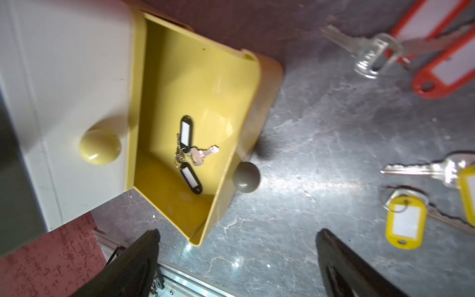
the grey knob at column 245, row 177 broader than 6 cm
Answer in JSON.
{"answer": false}
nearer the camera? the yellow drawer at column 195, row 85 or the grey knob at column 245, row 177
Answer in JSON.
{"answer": "grey knob"}
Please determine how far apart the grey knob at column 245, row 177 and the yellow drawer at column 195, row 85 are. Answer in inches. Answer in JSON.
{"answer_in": 4.7}
